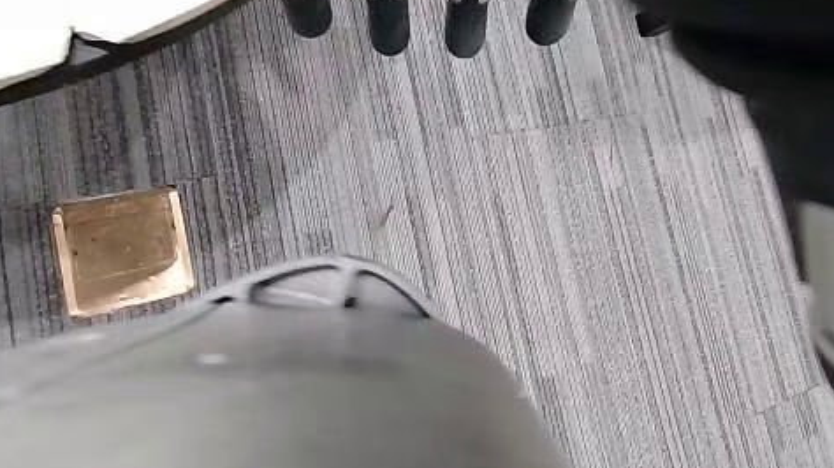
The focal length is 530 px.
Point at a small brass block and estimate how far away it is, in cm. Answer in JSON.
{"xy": [124, 252], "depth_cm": 46.7}
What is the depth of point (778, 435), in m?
0.722
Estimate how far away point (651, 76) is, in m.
0.775
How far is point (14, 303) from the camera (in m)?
0.436
